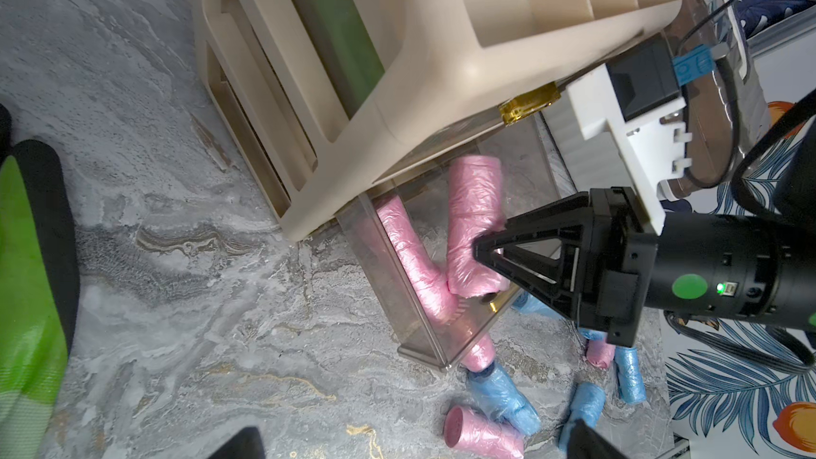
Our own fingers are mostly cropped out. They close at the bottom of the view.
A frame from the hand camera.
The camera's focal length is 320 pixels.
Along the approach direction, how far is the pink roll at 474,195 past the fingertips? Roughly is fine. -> Roughly 7 in ahead of the tips.
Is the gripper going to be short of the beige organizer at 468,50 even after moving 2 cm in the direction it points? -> Yes.
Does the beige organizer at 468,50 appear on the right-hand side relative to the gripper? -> Yes.
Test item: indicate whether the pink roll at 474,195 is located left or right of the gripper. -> Going by the photo, right.
